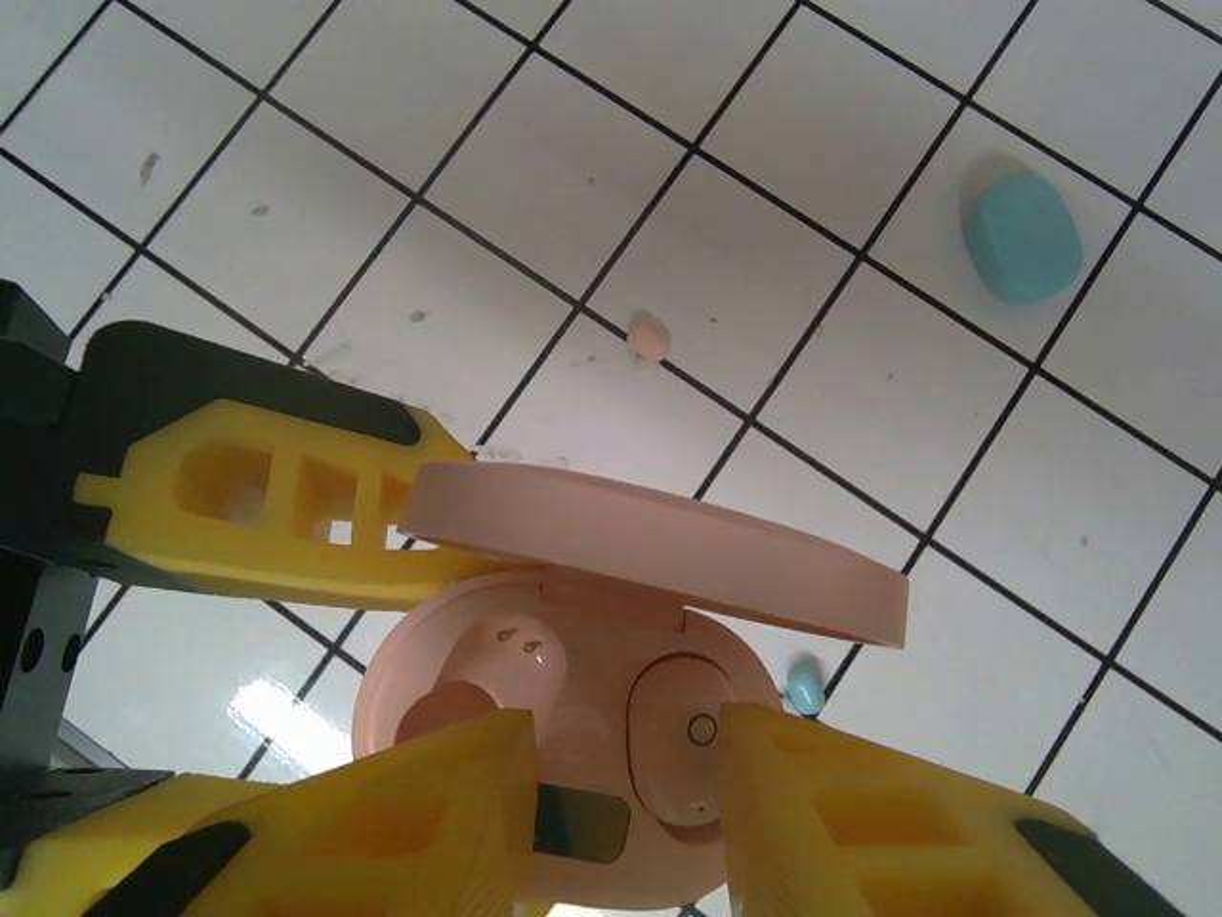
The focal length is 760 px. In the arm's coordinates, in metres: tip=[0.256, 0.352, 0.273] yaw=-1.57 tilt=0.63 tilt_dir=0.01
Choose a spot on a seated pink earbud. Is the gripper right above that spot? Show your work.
Seated pink earbud: at (692, 736)
Going straight down, the gripper lands at: (627, 736)
Gap right in the image ≈ 0.009 m
Gap up in the image ≈ 0.000 m
Image right, in the arm's axes = (cos(yaw), sin(yaw)) = (cos(-1.57), sin(-1.57)) = (0.001, -1.000)
Image up, in the arm's axes = (-sin(yaw), cos(yaw)) = (1.000, 0.001)
Move = gap right × image right + gap up × image up = 0.009 × (0.001, -1.000) + 0.000 × (1.000, 0.001) = (0.000, -0.009) m
New position = tip + move = (0.256, 0.352) + (0.000, -0.009) = (0.256, 0.343) m
Length of the move = √(0.000² + (-0.009)²) = 0.009 m
Lined up (within 0.02 m)? 0.009 < 0.02, so yes
